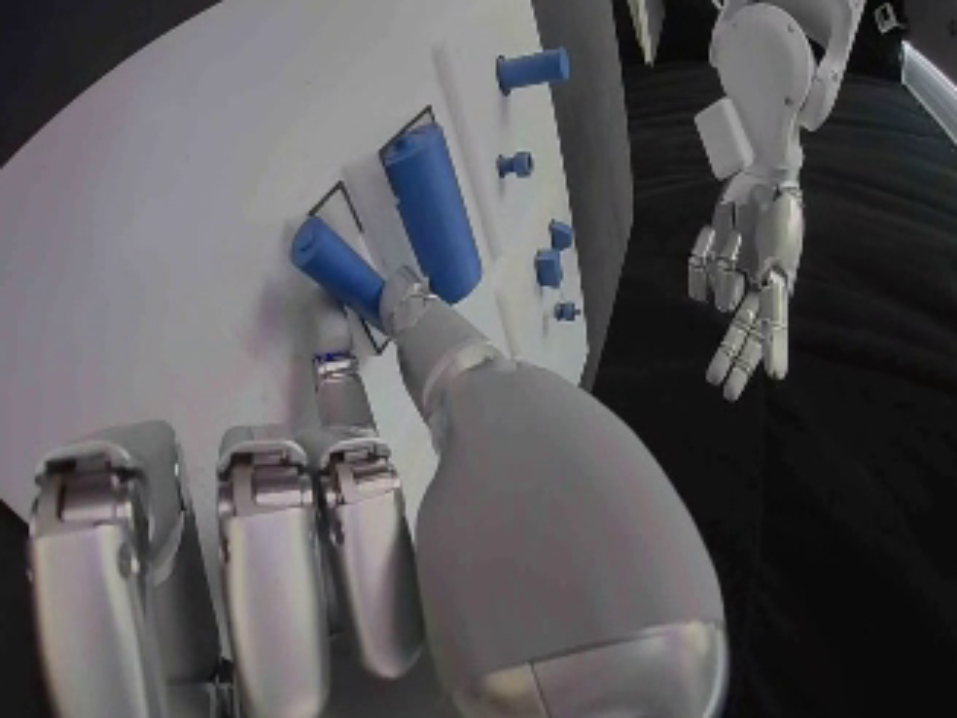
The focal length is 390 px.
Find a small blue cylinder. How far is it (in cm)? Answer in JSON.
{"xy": [421, 170], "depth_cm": 14.2}
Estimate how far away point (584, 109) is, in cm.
40.4
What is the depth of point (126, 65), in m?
0.078
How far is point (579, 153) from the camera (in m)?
0.391
